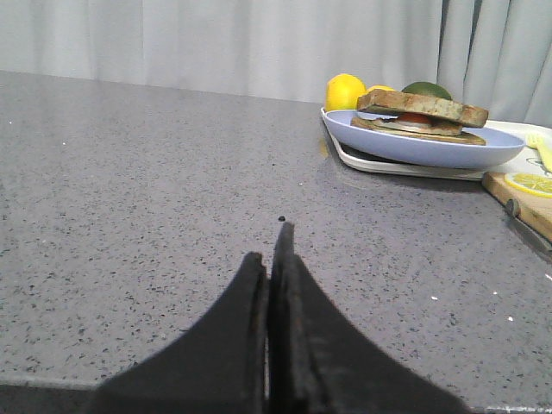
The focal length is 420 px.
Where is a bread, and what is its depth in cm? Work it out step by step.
Pixel: (423, 105)
Endpoints: (358, 98), (487, 116)
Span in pixels = sqrt((487 - 358)^2 + (116 - 98)^2) = 130 px
Real span ≈ 14.5 cm
Distance from the camera = focal length * real span / span in pixels = 420 * 14.5 / 130 = 46.8 cm
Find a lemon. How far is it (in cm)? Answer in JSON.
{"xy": [345, 90], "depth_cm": 62.3}
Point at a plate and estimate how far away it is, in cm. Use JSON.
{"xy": [414, 147], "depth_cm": 40.8}
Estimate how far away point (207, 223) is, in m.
0.324
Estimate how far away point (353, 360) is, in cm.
6.9
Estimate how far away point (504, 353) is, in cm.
22.8
